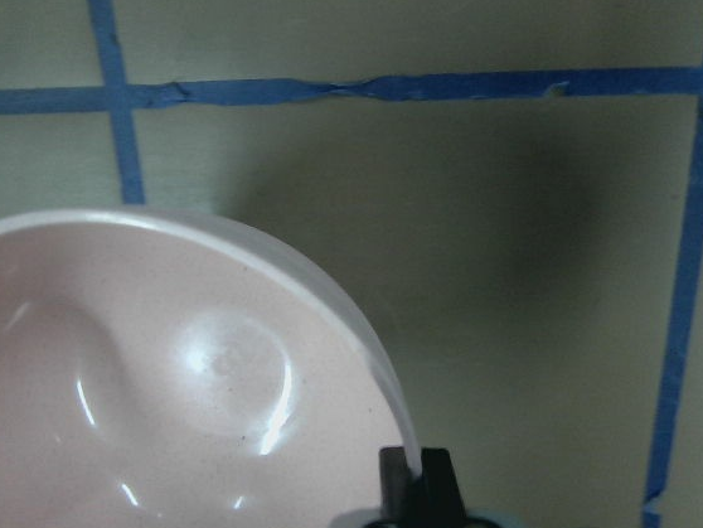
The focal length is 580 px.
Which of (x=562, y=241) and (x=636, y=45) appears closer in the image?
(x=636, y=45)

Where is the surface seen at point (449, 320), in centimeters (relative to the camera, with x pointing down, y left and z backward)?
(2.5, -4.4, -25.8)

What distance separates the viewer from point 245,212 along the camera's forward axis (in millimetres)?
254

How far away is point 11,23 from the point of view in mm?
239

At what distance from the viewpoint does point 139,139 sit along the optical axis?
248mm

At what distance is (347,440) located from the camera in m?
0.200

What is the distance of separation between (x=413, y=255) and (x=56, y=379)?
145 millimetres

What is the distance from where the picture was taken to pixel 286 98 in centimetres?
23.7

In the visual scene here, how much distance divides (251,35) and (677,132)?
17.1 cm

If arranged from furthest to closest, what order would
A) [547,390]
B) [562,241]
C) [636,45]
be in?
[547,390] > [562,241] > [636,45]

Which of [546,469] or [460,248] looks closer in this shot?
[460,248]

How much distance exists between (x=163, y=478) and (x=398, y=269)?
0.125 metres

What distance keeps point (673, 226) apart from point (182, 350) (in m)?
0.203

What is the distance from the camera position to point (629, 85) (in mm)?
221

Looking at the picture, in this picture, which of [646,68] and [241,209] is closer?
[646,68]

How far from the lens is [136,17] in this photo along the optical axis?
0.764 feet

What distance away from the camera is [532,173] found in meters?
0.235

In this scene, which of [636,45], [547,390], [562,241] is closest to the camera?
[636,45]

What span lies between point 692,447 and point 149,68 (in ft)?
0.966

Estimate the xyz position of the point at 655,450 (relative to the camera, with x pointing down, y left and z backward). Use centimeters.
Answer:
(8.9, -14.4, -26.9)

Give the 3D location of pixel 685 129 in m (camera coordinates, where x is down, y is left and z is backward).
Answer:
(-0.053, -0.131, -0.223)

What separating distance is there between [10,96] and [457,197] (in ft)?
0.627

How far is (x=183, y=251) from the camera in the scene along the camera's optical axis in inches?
7.78
